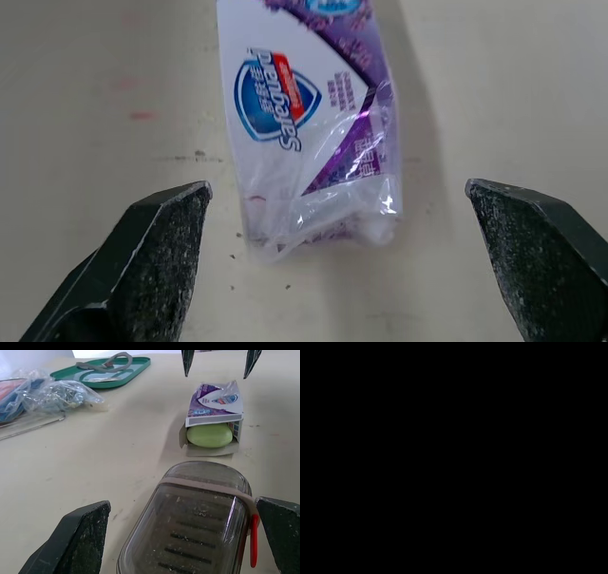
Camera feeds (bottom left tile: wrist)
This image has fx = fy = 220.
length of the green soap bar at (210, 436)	0.048 m
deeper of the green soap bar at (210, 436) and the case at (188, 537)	the green soap bar
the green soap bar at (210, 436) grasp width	0.024 m
